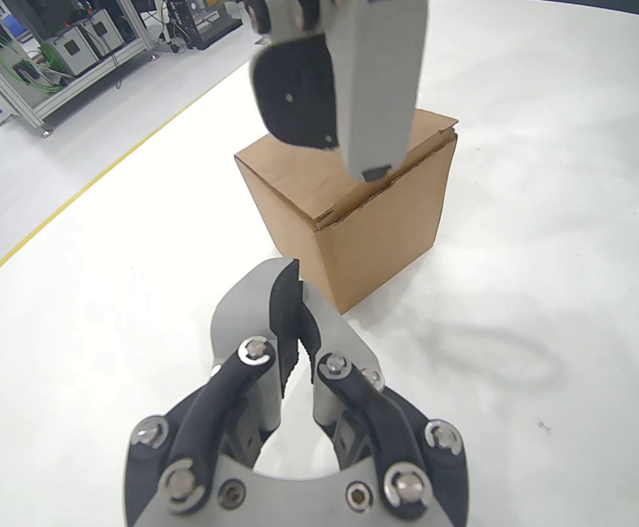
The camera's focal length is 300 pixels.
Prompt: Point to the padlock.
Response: not found

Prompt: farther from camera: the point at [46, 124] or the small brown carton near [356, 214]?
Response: the point at [46, 124]

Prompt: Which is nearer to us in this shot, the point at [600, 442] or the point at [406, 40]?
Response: the point at [406, 40]

